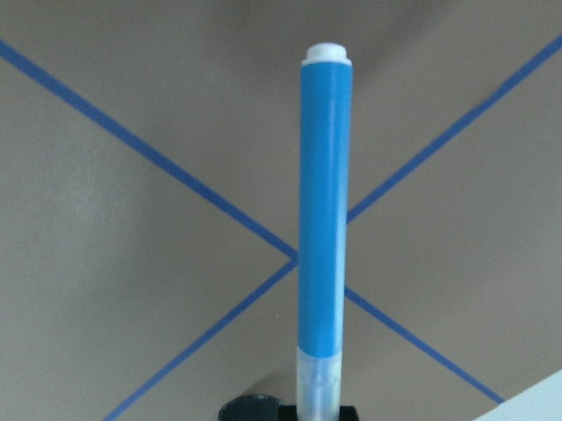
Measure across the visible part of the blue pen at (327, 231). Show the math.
Physical size ≈ 1.4 cm
Edge pixels: (300, 231), (345, 232)
Apparent size = √((345 - 300)² + (232 - 231)²) = 45 px
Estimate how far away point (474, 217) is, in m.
0.378
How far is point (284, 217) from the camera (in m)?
0.354
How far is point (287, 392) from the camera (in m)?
0.467
